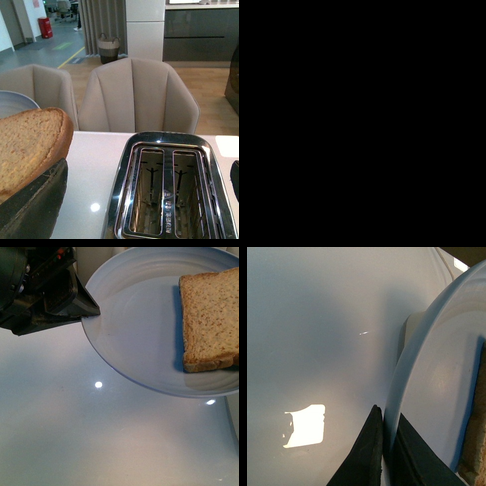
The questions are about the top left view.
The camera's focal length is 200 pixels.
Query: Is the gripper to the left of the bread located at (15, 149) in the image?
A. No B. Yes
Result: A
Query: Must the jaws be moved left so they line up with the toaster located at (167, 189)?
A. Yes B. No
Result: B
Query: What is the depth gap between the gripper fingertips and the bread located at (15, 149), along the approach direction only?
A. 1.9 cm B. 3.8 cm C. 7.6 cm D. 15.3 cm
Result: C
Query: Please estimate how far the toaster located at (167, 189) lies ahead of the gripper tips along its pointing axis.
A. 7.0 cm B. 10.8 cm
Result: B
